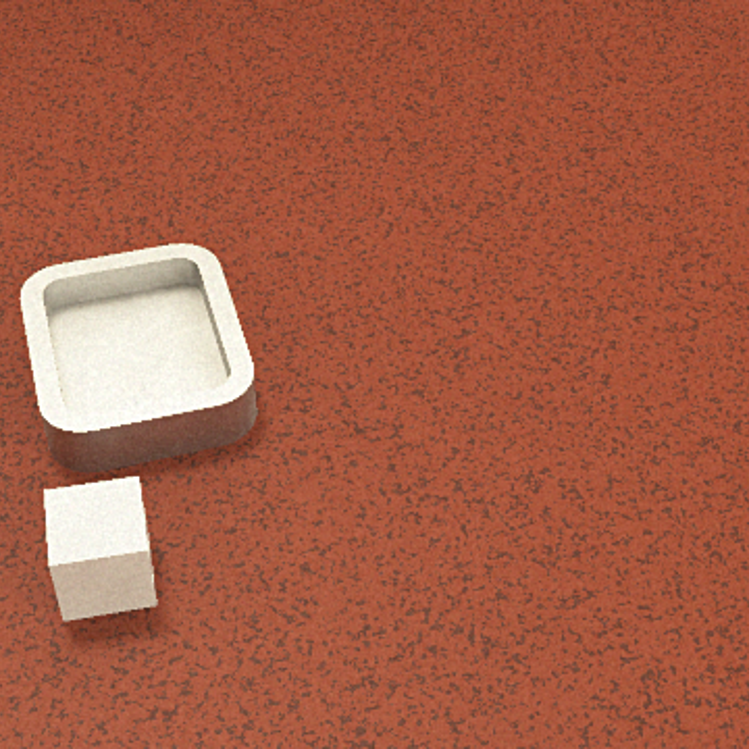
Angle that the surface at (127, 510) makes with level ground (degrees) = 0
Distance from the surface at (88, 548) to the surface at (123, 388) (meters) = 0.097
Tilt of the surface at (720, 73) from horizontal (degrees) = 0
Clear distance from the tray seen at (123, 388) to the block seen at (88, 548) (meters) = 0.032
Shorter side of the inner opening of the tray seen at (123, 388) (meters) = 0.063
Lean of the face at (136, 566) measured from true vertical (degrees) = 0
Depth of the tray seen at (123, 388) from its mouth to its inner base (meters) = 0.014
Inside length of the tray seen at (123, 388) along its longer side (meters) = 0.076
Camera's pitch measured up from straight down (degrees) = 44
